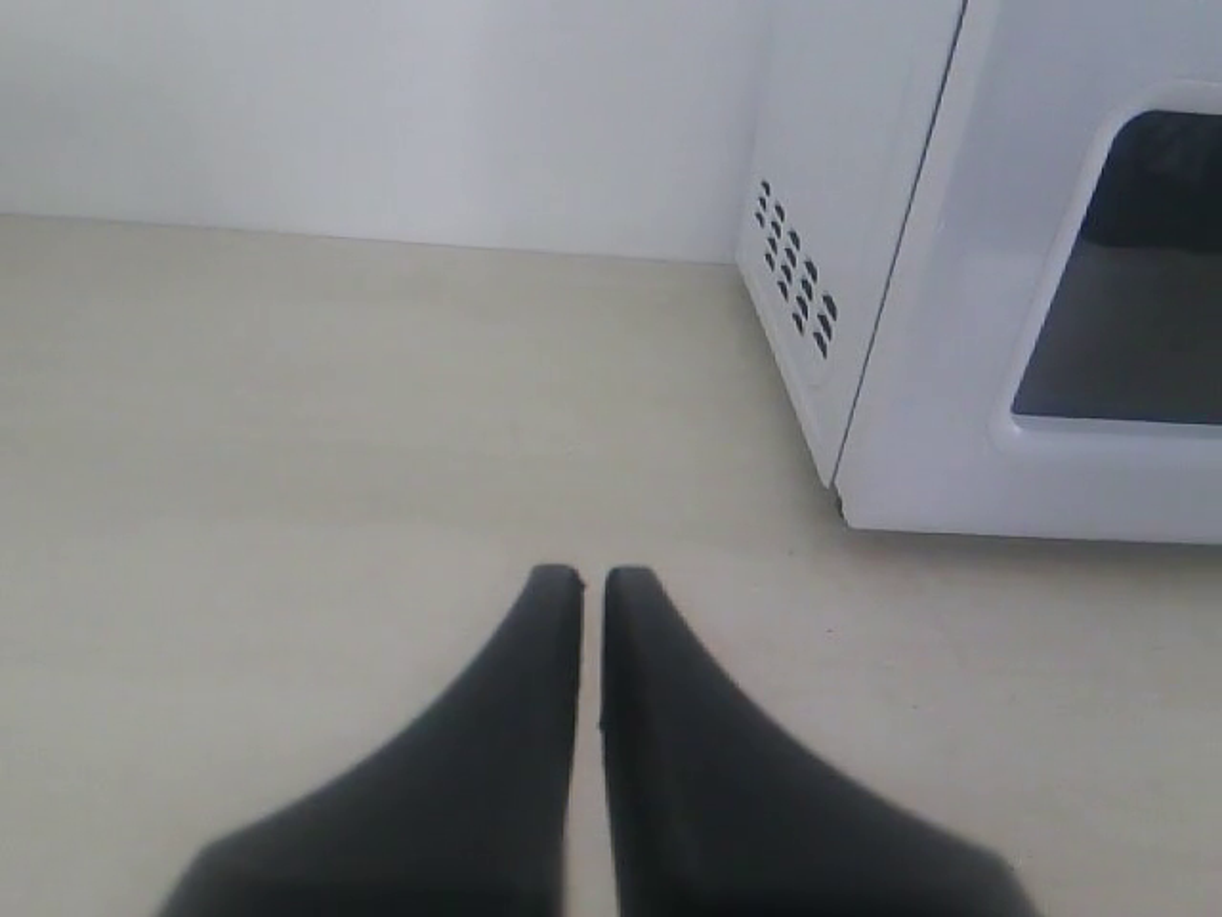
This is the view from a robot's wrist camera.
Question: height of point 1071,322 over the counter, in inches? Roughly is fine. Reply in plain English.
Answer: Relative to the counter, the height of point 1071,322 is 5 in.

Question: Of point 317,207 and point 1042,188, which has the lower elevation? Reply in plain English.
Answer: Of point 317,207 and point 1042,188, point 317,207 is lower.

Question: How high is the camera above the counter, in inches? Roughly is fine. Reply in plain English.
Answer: The camera is 11 in above the counter.

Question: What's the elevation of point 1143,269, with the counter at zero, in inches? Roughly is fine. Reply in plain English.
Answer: Point 1143,269 is 6 in above the counter.

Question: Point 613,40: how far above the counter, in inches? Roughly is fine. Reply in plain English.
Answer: Point 613,40 is 6 in above the counter.

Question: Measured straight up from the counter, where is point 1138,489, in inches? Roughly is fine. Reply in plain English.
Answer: Relative to the counter, the height of point 1138,489 is 2 in.

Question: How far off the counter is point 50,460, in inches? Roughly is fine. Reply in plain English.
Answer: Point 50,460 is 0 in above the counter.

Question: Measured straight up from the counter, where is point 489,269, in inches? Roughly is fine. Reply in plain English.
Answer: Measured up from the counter, point 489,269 is at 0 in.

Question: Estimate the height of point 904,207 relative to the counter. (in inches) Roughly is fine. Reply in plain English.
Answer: Measured up from the counter, point 904,207 is at 6 in.

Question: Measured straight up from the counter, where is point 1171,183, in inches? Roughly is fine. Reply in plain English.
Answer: Relative to the counter, the height of point 1171,183 is 7 in.

